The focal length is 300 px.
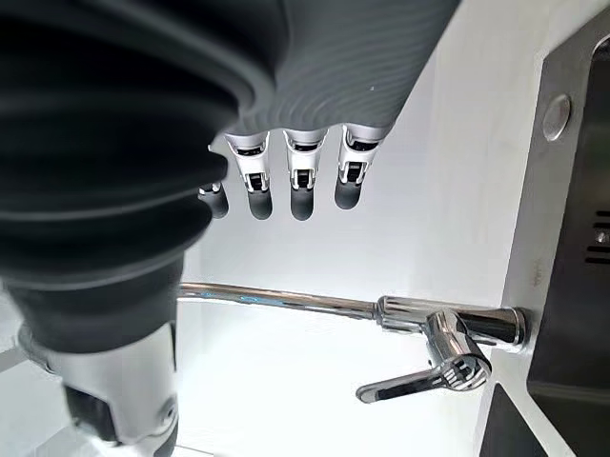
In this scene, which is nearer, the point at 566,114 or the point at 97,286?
the point at 97,286

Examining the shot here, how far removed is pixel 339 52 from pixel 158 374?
0.08 m

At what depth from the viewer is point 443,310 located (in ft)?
0.97

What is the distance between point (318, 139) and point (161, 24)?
0.10m

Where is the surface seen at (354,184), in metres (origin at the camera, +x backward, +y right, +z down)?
(-0.171, 0.036, -0.034)

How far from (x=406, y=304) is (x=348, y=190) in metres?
0.18

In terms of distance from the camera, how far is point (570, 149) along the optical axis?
25.0cm

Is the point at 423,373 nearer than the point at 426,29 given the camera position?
No

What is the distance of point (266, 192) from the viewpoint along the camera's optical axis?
0.627 ft

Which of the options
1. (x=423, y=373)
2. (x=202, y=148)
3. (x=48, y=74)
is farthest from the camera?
(x=423, y=373)

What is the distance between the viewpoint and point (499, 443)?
1.133 feet

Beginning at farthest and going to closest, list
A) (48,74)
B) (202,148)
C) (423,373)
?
1. (423,373)
2. (202,148)
3. (48,74)

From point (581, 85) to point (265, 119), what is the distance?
11.81 inches

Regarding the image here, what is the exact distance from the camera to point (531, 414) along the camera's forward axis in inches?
10.32

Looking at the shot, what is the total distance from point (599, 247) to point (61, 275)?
36.0 centimetres

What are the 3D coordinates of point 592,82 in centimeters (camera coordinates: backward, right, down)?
(-23.1, 23.7, -12.6)

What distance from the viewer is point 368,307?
311 millimetres

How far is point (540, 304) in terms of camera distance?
27.6cm

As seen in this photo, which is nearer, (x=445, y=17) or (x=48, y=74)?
(x=48, y=74)

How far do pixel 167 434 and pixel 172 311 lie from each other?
0.115ft

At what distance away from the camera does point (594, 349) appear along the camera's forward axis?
0.870ft

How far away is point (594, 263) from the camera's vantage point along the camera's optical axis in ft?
0.83

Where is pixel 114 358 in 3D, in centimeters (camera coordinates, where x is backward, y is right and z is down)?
(-5.9, -3.4, 2.3)
